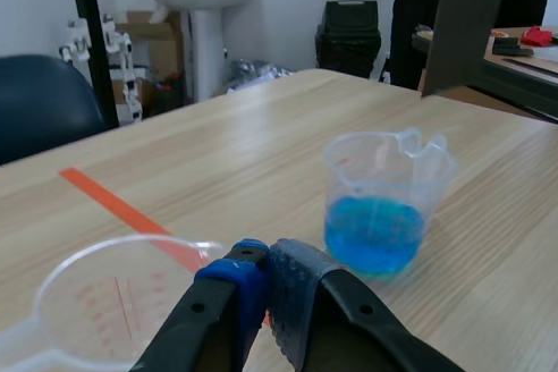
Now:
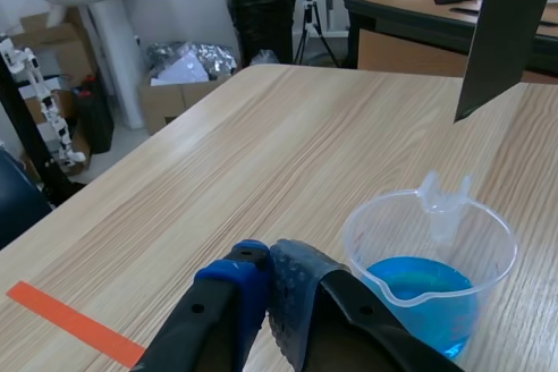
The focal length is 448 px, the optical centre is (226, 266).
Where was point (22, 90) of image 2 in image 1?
[111, 71]
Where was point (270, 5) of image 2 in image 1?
[355, 46]
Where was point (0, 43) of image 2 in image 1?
[104, 23]
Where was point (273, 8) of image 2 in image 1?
[357, 50]
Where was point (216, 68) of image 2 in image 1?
hidden
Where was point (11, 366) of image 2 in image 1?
[51, 213]
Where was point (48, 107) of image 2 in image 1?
[129, 89]
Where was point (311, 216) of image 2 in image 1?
[321, 171]
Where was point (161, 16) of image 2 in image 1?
[252, 36]
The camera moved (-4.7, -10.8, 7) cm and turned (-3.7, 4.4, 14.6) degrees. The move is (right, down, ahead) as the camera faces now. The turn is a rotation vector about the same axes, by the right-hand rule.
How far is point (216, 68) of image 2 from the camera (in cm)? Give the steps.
Same point in image 1: hidden, so can't triangulate
Depth ≈ 222.4 cm
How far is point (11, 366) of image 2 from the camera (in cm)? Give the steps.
Same point in image 1: (51, 213)
Lens distortion: small
Without the rotation = (51, 213) rotated by (3.7, -4.4, -14.6) degrees = (-3, 234)
Shift in y = 234 - 366 = -132 px
Pixels from centre = 234 - 266 = -32 px
Depth = (focal length * move down - pixels from centre * move ahead) / shift = (448 * (-10.8) - (-32) * 7) / (-132) = (-4838.4 - (-224)) / (-132) = -4614.4 / (-132) = 35.0 cm
